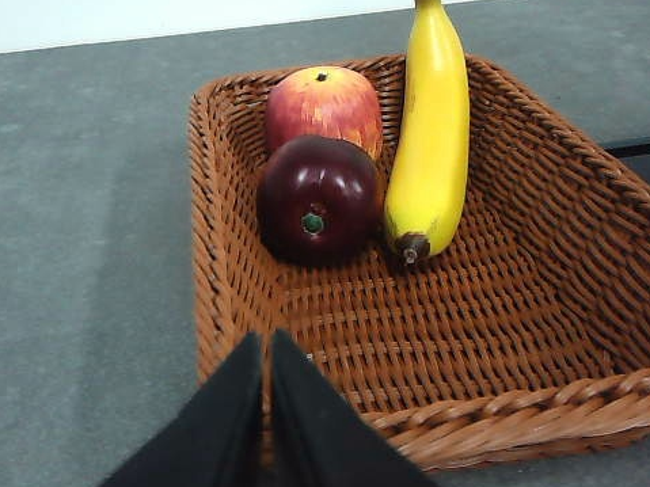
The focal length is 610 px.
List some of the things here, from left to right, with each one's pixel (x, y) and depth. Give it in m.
1. dark purple fruit: [319, 200], 0.285 m
2. red apple: [335, 102], 0.334 m

